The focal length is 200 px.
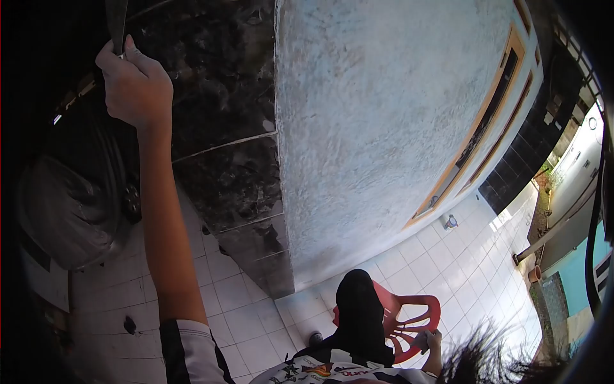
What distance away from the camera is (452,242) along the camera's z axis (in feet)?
6.223

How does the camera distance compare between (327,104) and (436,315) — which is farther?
(436,315)

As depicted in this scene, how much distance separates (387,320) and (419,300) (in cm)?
32.5

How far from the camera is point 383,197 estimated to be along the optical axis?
0.738 metres

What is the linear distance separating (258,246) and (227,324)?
4.436 feet

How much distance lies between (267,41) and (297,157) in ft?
0.768

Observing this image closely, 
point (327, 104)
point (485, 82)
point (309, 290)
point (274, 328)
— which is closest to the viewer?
point (327, 104)

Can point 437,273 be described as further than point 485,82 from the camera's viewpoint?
Yes

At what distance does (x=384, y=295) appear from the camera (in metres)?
1.113

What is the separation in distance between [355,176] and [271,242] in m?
0.331

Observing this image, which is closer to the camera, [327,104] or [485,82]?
[327,104]

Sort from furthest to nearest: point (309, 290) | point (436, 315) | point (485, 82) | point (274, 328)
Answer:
point (309, 290)
point (274, 328)
point (436, 315)
point (485, 82)

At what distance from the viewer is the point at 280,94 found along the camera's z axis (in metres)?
0.266

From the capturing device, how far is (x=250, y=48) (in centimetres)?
18.9

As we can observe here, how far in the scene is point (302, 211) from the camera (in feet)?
1.820

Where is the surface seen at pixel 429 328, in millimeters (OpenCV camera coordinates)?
(490, 580, 613)

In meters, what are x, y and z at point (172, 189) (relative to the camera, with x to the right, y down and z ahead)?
(-0.188, -0.009, 0.204)

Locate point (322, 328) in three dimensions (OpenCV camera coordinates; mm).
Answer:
(43, 1066, 1337)

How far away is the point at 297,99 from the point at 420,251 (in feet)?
6.752

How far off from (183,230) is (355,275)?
2.196 ft

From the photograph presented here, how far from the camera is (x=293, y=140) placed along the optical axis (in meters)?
0.349

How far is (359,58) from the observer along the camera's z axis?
0.264 m

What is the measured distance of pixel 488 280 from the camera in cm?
154.4
